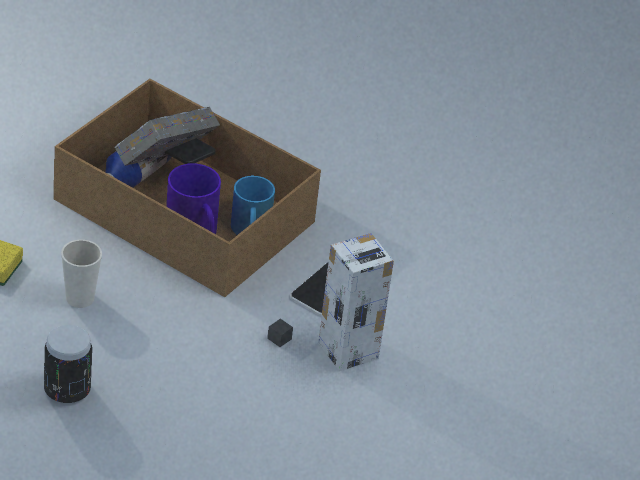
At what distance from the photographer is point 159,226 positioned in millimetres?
3915

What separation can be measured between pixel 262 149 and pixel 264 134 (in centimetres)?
19.6

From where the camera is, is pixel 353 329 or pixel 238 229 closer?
pixel 353 329

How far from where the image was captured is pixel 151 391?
3.724m

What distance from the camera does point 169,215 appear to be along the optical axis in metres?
3.884

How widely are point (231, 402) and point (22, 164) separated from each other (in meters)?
0.680

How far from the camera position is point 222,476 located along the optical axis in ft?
11.813

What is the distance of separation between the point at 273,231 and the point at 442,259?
1.012 feet

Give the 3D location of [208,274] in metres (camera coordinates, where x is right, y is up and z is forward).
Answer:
(-0.188, -0.058, 3.902)

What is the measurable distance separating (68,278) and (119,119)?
0.412 metres

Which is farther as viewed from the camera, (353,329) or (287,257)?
(287,257)

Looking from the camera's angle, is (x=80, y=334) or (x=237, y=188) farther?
(x=237, y=188)

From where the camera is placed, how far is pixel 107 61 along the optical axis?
14.323ft

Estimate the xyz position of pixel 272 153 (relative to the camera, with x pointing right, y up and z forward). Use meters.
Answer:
(-0.083, 0.151, 4.042)

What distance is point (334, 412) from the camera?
3728 millimetres

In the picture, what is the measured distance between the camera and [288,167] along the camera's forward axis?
13.240 ft

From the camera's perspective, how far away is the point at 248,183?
13.197 ft
